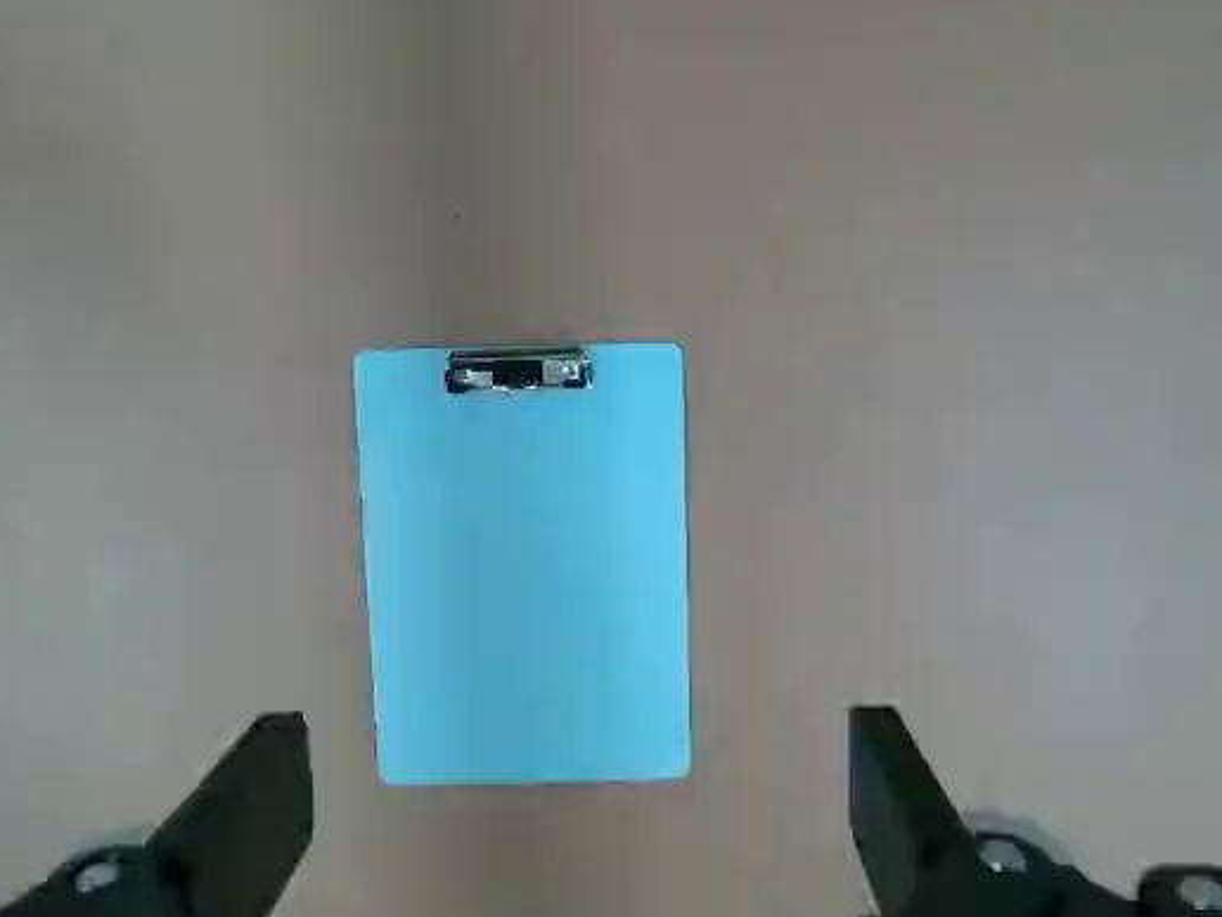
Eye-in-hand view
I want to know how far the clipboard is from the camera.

62.8 cm, roughly.

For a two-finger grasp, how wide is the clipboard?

Roughly 22.1 cm.

